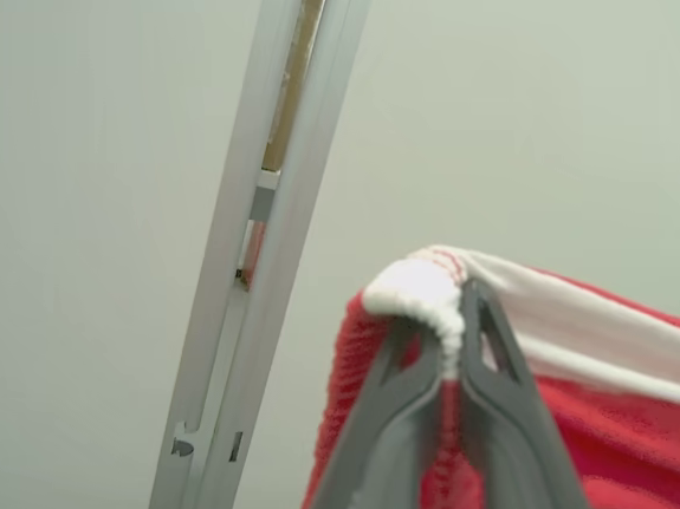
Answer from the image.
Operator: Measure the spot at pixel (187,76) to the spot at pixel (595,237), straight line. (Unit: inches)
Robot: 20.9 in
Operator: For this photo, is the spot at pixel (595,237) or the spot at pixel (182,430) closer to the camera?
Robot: the spot at pixel (182,430)
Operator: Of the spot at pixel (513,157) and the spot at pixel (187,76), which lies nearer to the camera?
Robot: the spot at pixel (187,76)
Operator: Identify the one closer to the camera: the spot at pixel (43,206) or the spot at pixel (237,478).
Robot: the spot at pixel (43,206)
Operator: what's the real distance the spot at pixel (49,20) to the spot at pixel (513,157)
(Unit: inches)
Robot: 18.5 in
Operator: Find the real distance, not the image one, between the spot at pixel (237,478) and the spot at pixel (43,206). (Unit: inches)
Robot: 13.0 in
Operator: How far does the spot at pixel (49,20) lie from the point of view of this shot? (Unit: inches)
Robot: 19.4 in
